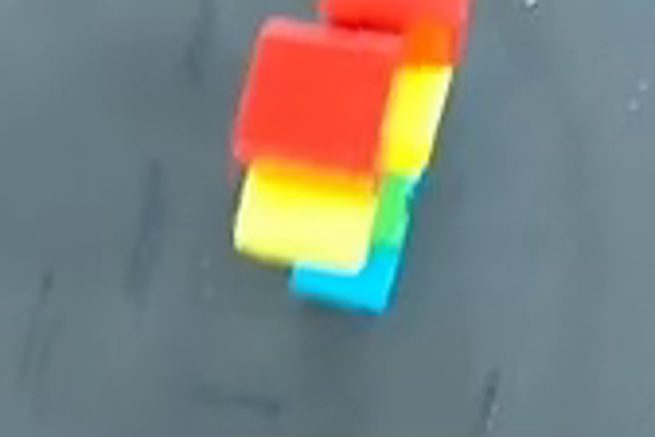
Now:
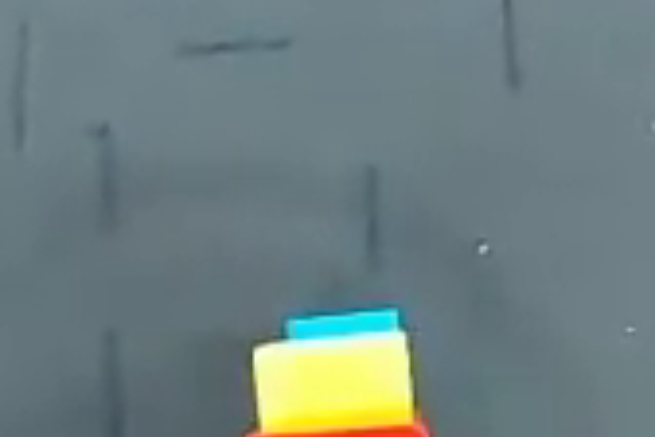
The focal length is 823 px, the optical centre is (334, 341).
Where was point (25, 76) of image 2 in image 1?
out of view
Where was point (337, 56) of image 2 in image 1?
out of view
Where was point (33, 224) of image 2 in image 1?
out of view
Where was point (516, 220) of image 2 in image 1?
out of view
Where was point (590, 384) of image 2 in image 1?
[600, 129]
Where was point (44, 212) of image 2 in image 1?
out of view
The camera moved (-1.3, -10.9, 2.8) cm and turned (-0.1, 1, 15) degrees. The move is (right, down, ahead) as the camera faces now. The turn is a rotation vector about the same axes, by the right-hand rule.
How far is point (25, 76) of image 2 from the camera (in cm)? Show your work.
Same point in image 1: out of view, so can't triangulate
Depth: about 25.5 cm
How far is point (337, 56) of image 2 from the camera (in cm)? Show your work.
Same point in image 1: out of view, so can't triangulate
Depth: about 24.9 cm
